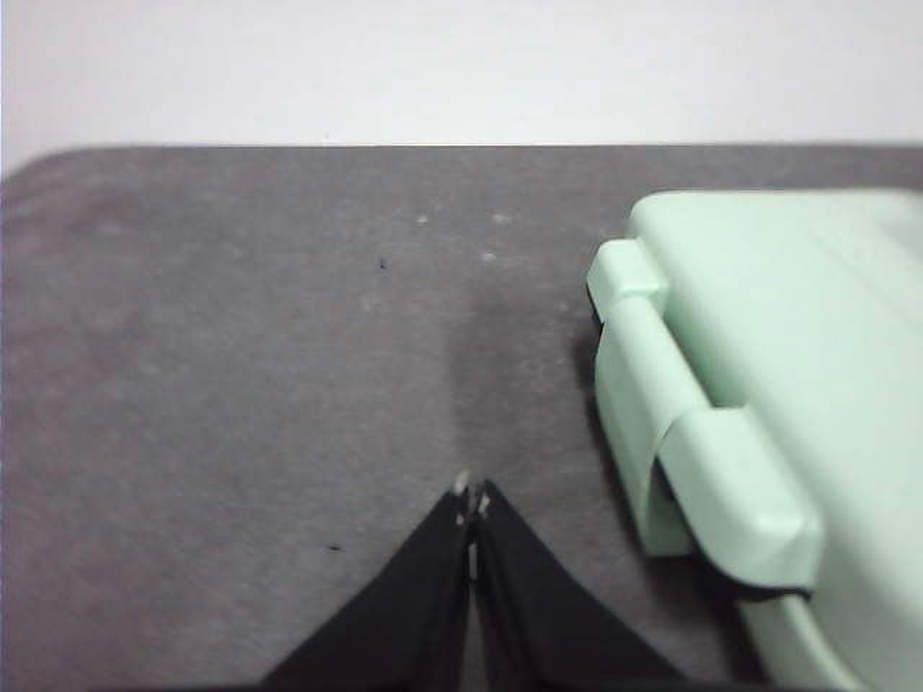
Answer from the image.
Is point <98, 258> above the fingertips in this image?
Yes.
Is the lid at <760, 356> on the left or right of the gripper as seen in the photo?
Going by the photo, right.
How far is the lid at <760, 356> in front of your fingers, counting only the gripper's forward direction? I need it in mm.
Roughly 94mm.
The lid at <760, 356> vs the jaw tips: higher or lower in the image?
The lid at <760, 356> is higher in the image.
